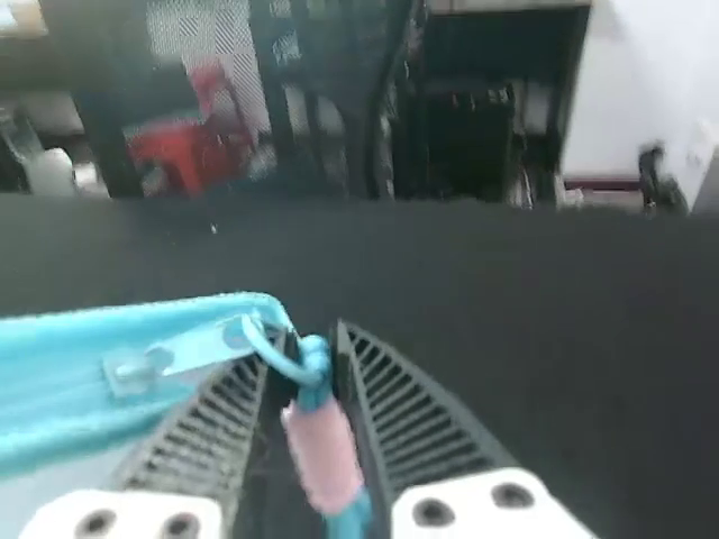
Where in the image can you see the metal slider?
(140, 362)

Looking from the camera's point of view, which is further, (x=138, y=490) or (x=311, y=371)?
(x=311, y=371)

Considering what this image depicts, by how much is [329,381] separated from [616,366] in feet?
0.706

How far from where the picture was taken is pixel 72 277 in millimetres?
413

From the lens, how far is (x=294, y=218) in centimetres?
43.8

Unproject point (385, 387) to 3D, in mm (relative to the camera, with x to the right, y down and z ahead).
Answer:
(8, 27, 112)

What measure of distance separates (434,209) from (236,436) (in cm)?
34.6

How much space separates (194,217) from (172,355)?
1.139 ft

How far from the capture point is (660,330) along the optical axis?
30.1 cm

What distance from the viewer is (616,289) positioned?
329 mm

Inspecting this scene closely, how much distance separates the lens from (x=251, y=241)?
420 millimetres

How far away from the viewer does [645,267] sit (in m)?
0.341

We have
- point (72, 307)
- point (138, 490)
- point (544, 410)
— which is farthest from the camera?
point (72, 307)

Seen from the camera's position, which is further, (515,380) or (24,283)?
(24,283)

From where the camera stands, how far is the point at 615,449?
0.818ft

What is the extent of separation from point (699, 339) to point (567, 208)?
0.143 meters

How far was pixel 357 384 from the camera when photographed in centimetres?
11.5

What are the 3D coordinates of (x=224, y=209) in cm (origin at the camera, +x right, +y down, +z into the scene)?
(-11.6, -5.1, 46.4)
